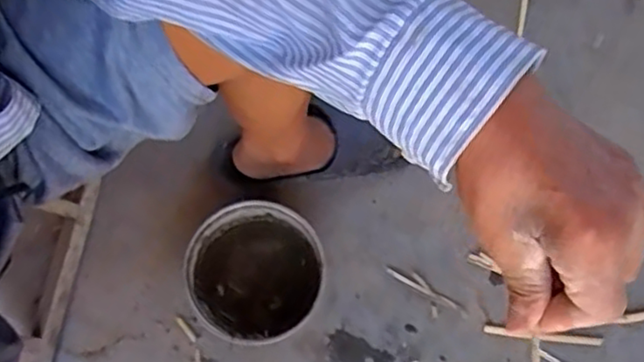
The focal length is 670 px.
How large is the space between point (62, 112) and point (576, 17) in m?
0.71

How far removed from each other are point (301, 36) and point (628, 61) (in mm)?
719

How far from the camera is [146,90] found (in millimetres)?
487

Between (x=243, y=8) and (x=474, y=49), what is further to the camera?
(x=243, y=8)

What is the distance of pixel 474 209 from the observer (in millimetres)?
324

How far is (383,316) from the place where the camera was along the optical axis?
2.698 feet

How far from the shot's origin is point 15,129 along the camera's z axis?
0.44 meters

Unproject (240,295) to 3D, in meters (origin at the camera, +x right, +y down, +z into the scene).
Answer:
(-0.098, 0.138, 0.802)

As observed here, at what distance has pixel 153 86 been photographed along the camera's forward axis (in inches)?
19.06

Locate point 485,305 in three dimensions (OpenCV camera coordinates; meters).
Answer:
(0.201, 0.153, 0.821)

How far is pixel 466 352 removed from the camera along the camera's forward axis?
806 millimetres

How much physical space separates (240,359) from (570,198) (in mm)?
592

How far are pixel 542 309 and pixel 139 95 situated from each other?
31.7 centimetres

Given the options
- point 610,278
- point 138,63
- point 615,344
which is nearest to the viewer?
point 610,278

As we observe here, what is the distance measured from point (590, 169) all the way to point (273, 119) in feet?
1.21

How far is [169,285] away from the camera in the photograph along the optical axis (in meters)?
0.83

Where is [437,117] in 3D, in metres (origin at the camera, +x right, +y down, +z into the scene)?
(0.054, -0.030, 0.312)

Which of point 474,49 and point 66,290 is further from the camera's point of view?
point 66,290

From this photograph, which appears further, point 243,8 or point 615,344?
point 615,344

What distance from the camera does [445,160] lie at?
0.32 meters

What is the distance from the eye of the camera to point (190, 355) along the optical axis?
80.5cm

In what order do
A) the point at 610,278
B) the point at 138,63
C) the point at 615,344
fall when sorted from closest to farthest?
1. the point at 610,278
2. the point at 138,63
3. the point at 615,344

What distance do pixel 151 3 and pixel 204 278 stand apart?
49.0 centimetres
